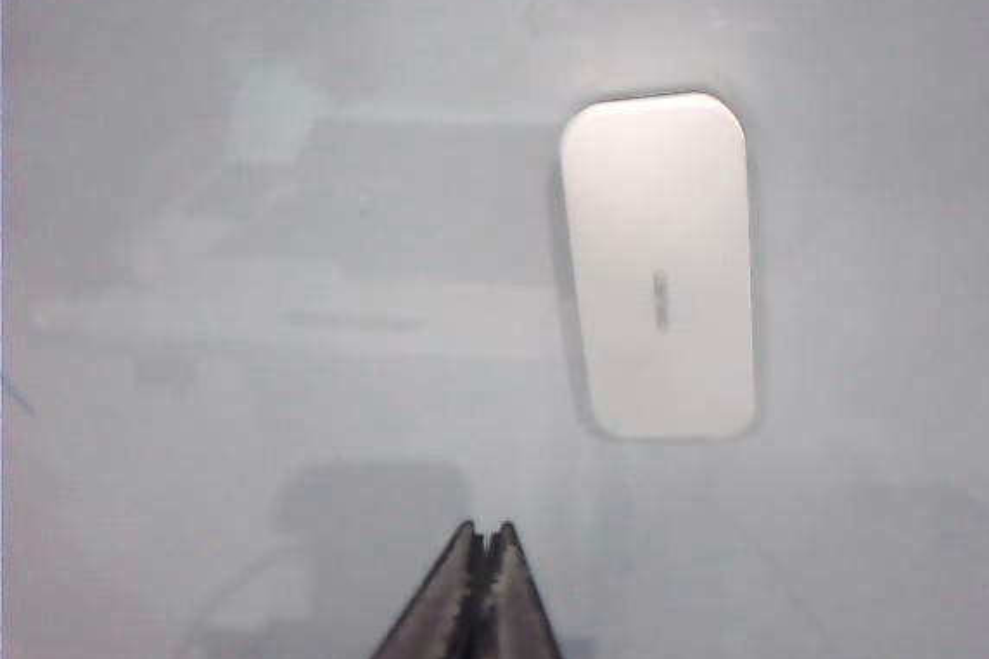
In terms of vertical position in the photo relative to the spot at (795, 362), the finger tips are further down.
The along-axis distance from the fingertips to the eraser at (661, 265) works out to 18 cm.
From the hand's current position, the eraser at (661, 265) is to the right.
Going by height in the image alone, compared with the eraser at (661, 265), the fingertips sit lower.
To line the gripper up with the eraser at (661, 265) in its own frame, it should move 4 cm right and 7 cm down.
